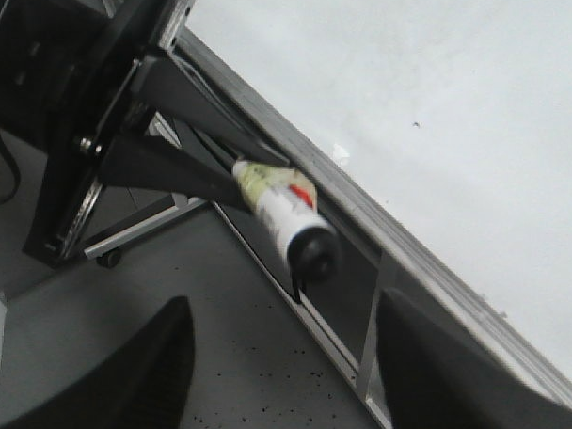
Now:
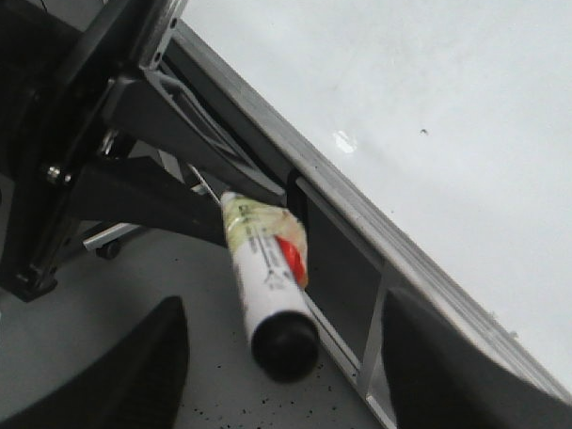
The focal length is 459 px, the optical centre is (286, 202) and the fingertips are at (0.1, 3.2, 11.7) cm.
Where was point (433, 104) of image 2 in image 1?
[424, 99]
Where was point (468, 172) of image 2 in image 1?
[458, 162]
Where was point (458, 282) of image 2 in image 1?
[450, 267]
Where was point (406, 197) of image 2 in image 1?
[400, 187]
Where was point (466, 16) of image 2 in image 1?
[454, 15]
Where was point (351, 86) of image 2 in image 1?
[347, 83]
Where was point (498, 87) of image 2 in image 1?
[485, 81]
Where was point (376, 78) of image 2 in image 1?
[371, 75]
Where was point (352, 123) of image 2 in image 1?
[348, 119]
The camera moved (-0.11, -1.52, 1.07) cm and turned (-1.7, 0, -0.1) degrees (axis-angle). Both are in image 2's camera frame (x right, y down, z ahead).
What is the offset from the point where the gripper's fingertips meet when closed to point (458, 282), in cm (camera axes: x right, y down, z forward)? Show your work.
Match in image 1: (450, 267)
Lens distortion: small
Without the rotation = (450, 267) rotated by (1.7, 0, 0.1) degrees = (449, 253)
Parallax in y = 253 - 282 = -29 px
Pixels from centre = 253 - 202 = 51 px
Depth = (focal length × move down - pixels from centre × move ahead) / parallax = (459 × (-1.52) - 51 × 1.07) / (-29) = (-697.68 - 54.57) / (-29) = -752.25 / (-29) = 25.9 cm
Right of the camera = (x - centre x) × depth / focal length = (458 - 286) × 25.9 / 459 = 9.7 cm
Down from the camera = (y - centre y) × depth / focal length = (282 - 202) × 25.9 / 459 = 4.5 cm
From the fingertips = (right, down, depth) - fingertips = (9.7, 4.5, 25.9) - (0.1, 3.2, 11.7) = (9.6, 1.3, 14.2) cm
Would closing now pinch that exact spot? no
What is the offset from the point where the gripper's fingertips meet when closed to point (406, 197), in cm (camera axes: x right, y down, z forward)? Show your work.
Match in image 1: (400, 187)
Lens distortion: small
Without the rotation = (400, 187) rotated by (1.7, 0, 0.1) degrees = (400, 174)
Parallax in y = 174 - 197 = -23 px
Pixels from centre = 174 - 202 = -28 px
Depth = (focal length × move down - pixels from centre × move ahead) / parallax = (459 × (-1.52) - (-28) × 1.07) / (-23) = (-697.68 - (-29.96)) / (-23) = -667.72 / (-23) = 29.0 cm
Right of the camera = (x - centre x) × depth / focal length = (406 - 286) × 29.0 / 459 = 7.6 cm
Down from the camera = (y - centre y) × depth / focal length = (197 - 202) × 29.0 / 459 = -0.3 cm
From the fingertips = (right, down, depth) - fingertips = (7.6, -0.3, 29.0) - (0.1, 3.2, 11.7) = (7.5, -3.5, 17.3) cm
Would closing now pinch that exact spot? no
